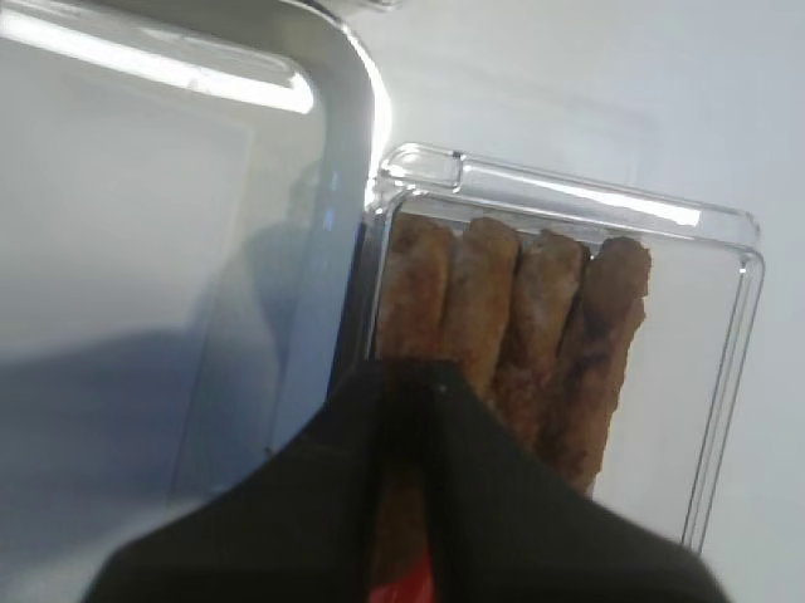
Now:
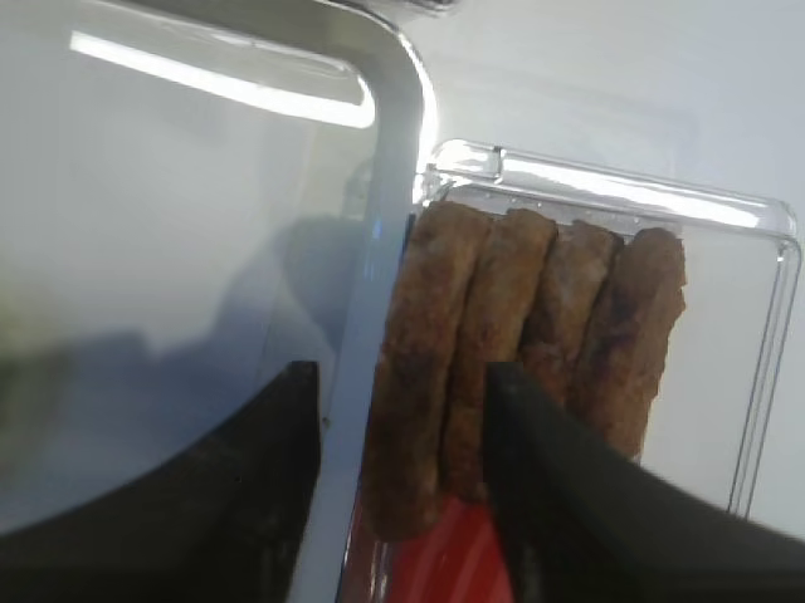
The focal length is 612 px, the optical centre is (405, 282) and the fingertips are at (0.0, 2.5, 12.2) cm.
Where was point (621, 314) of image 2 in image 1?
[595, 333]
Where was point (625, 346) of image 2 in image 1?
[600, 367]
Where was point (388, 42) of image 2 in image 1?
[332, 37]
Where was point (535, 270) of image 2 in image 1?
[508, 288]
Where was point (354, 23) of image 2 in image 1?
[294, 16]
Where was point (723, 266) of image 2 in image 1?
[688, 277]
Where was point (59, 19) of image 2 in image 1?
out of view
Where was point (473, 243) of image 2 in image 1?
[444, 260]
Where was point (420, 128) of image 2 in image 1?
[372, 131]
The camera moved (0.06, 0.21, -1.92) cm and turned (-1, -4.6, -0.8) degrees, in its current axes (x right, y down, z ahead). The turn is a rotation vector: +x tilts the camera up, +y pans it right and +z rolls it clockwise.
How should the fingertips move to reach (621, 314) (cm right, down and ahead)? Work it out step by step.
Same point in image 1: (595, 333)
Lens distortion: small
Corrected for the turn = (595, 333) rotated by (1, 4.6, 0.8) degrees = (649, 327)
Shift in x = 649 − 621 = 28 px
Pixels from centre = 649 − 405 = 244 px
Depth = (focal length × move right − pixels from centre × move ahead) / shift = (612 × 0.06 − 244 × (-1.92)) / 28 = (36.72 − (-468.48)) / 28 = 505.2 / 28 = 18.0 cm
Right of the camera = (x − centre x) × depth / focal length = (621 − 405) × 18.0 / 612 = 6.4 cm
Down from the camera = (y − centre y) × depth / focal length = (314 − 282) × 18.0 / 612 = 0.9 cm
From the fingertips = (right, down, depth) − fingertips = (6.4, 0.9, 18.0) − (0.0, 2.5, 12.2) = (6.4, -1.6, 5.8) cm
Between the fingers? no
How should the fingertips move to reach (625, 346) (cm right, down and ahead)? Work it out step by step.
Same point in image 1: (600, 367)
Lens distortion: small
Corrected for the turn = (600, 367) rotated by (1, 4.6, 0.8) degrees = (654, 362)
Shift in x = 654 − 625 = 29 px
Pixels from centre = 654 − 405 = 249 px
Depth = (focal length × move right − pixels from centre × move ahead) / shift = (612 × 0.06 − 249 × (-1.92)) / 29 = (36.72 − (-478.08)) / 29 = 514.8 / 29 = 17.8 cm
Right of the camera = (x − centre x) × depth / focal length = (625 − 405) × 17.8 / 612 = 6.4 cm
Down from the camera = (y − centre y) × depth / focal length = (346 − 282) × 17.8 / 612 = 1.9 cm
From the fingertips = (right, down, depth) − fingertips = (6.4, 1.9, 17.8) − (0.0, 2.5, 12.2) = (6.4, -0.6, 5.6) cm
Between the fingers? no
